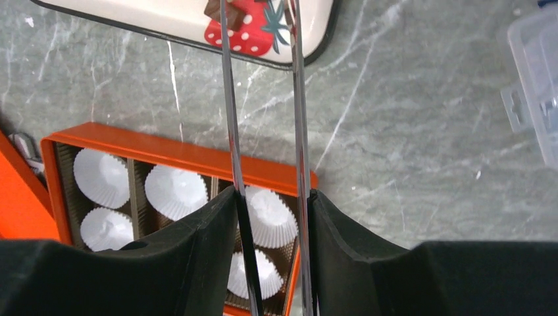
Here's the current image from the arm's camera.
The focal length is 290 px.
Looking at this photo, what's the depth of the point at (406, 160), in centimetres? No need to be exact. ~31 cm.
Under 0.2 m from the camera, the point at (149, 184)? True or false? False.
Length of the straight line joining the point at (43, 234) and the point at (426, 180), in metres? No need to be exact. ~0.54 m.
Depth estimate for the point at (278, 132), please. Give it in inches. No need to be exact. ~13 in.
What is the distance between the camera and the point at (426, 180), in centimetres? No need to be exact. ~31 cm.
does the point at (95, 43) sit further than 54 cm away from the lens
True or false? False.
